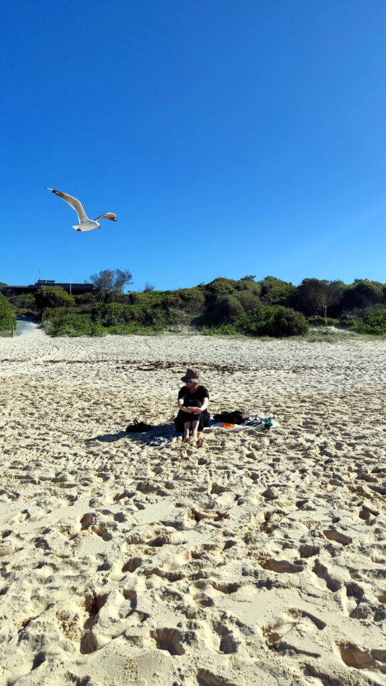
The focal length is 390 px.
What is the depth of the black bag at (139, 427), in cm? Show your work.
Endpoints: (126, 426), (152, 427)
Real span ≈ 36.4 cm
Span in pixels = √((152 − 126)² + (427 − 426)²) = 26 px
Depth = focal length × real span ÷ span in pixels = 390 × 36.4 ÷ 26 = 546.0 cm
